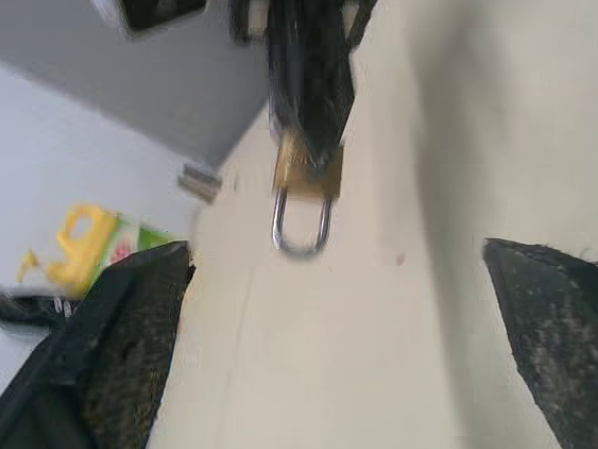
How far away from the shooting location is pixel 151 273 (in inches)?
3.04

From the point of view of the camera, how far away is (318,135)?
5.04 inches

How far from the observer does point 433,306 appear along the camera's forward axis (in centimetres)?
19.0

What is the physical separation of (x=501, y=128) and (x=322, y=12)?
0.114m

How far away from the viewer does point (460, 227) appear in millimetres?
196

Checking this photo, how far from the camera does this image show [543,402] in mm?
77

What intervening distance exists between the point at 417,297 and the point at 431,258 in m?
0.020

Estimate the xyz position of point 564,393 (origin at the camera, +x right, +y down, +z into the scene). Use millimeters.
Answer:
(46, 29, 72)

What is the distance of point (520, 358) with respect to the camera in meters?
0.085

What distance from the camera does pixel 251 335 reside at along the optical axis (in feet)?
1.198

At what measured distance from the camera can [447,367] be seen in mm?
169

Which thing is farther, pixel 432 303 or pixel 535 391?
pixel 432 303

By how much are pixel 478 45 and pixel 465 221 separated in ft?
0.389

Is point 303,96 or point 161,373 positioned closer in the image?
point 161,373

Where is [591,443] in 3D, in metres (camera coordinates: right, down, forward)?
(0.047, 0.035, 0.067)

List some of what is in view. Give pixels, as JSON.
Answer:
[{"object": "padlock", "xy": [309, 170]}]

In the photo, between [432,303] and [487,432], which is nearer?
[487,432]

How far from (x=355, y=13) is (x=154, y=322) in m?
0.124
